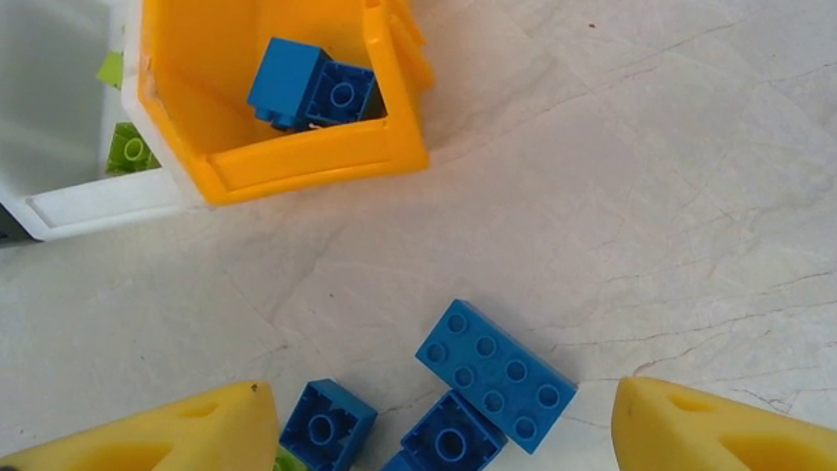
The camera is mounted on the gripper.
<question>If crop_x is updated from the blue brick at (510, 384)'s center x to the blue lego at (328, 426)'s center x, does the crop move toward the right or left?</question>
<answer>left</answer>
<question>When the blue brick at (510, 384) and the blue lego at (328, 426) are slid together sideways, which edge of the blue lego at (328, 426) makes contact, right or left?</question>
<answer>right</answer>
